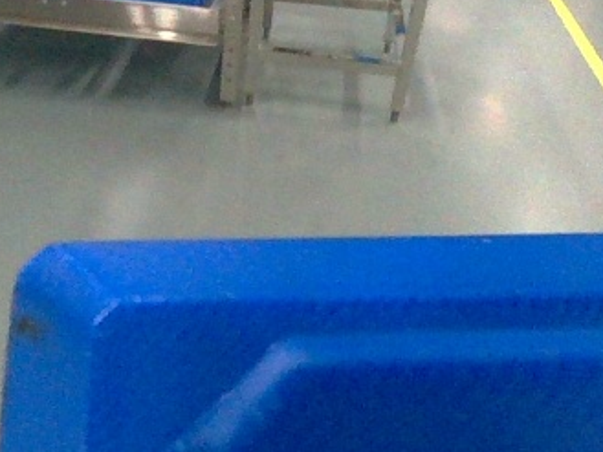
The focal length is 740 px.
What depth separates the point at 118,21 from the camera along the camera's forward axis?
2.040 metres

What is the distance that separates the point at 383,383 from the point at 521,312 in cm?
2.7

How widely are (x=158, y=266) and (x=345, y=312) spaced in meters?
0.019

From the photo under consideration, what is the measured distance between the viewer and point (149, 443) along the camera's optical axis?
67 millimetres

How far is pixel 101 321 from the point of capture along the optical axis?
0.067 meters

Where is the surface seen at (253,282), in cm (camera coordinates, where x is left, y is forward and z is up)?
(0.5, 7.3, -0.6)

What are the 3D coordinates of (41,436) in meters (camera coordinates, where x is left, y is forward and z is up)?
(0.026, 0.071, -0.021)

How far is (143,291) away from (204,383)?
1.1 cm

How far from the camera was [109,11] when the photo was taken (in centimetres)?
202.8

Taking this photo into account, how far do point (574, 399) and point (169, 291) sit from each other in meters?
0.036

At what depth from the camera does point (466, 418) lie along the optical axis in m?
0.055

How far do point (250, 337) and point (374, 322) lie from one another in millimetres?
12

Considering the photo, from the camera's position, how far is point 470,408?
55 millimetres

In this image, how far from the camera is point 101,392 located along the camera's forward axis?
6.6cm

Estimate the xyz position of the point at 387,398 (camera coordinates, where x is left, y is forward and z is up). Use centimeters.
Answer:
(-0.6, 5.4, -1.2)

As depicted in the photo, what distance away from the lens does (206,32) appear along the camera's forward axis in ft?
6.750

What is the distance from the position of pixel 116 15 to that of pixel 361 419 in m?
2.139

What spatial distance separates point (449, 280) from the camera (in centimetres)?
7.8
